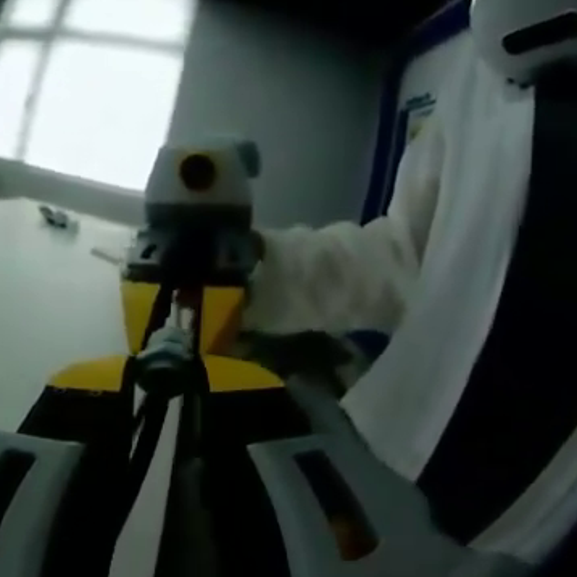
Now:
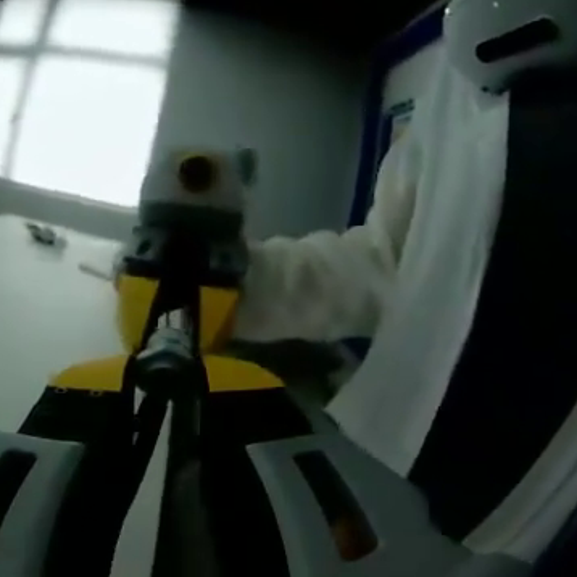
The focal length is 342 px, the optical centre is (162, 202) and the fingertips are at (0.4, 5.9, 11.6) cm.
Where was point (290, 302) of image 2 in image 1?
[311, 293]
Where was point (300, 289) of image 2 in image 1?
[321, 280]
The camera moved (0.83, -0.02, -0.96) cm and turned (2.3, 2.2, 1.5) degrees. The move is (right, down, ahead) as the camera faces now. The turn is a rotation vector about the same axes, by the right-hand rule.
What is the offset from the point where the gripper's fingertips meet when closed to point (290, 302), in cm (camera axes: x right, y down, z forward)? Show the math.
Same point in image 1: (311, 293)
Lens distortion: too large to triangulate
Depth ≈ 32.1 cm
Right of the camera ≈ 13.1 cm
Down from the camera ≈ 10.2 cm
From the fingertips = (right, down, depth) − fingertips = (13.1, 10.2, 32.1) − (0.4, 5.9, 11.6) = (12.7, 4.3, 20.5) cm
Between the fingers? no
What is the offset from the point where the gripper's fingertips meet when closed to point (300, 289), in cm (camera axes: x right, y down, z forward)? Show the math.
Same point in image 1: (321, 280)
Lens distortion: too large to triangulate
Depth ≈ 32.0 cm
Right of the camera ≈ 14.1 cm
Down from the camera ≈ 8.8 cm
From the fingertips = (right, down, depth) − fingertips = (14.1, 8.8, 32.0) − (0.4, 5.9, 11.6) = (13.7, 2.9, 20.4) cm
Between the fingers? no
